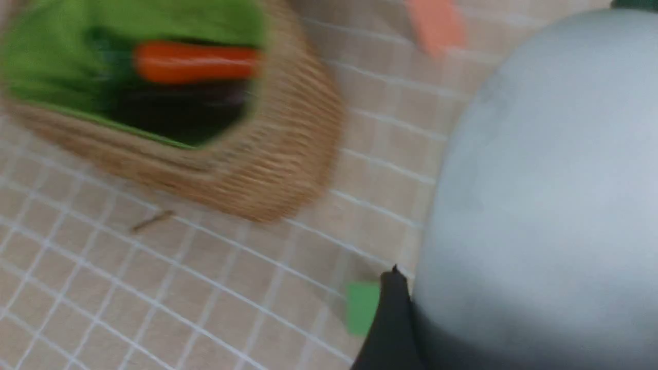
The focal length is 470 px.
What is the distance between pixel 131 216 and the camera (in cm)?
47.8

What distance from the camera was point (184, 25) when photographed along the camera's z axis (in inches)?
17.29

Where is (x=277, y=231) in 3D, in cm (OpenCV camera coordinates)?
(-5.7, 3.5, 43.1)

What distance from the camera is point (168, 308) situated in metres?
0.435

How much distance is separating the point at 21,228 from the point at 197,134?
0.809 feet

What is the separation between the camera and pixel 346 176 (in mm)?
431

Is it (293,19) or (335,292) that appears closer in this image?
(293,19)

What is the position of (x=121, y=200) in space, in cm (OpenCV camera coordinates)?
(-22.6, 0.7, 48.7)

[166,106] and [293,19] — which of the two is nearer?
[293,19]

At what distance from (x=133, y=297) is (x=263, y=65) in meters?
0.272

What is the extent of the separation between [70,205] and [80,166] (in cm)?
4.5

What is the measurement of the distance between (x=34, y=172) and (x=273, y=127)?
0.371 meters

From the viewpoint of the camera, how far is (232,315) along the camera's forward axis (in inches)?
16.43

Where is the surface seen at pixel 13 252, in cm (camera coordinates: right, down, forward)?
(-34.9, 6.3, 50.1)

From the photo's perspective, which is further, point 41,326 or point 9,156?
point 9,156

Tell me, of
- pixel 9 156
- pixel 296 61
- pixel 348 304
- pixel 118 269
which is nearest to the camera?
pixel 296 61

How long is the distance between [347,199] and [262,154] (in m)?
0.123

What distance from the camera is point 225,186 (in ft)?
1.082

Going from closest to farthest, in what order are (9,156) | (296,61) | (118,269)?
(296,61) → (118,269) → (9,156)

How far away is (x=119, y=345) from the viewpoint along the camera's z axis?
1.427 feet

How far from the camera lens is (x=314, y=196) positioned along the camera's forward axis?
429 millimetres

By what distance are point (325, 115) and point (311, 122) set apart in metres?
0.028

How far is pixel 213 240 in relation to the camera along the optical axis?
44.6cm
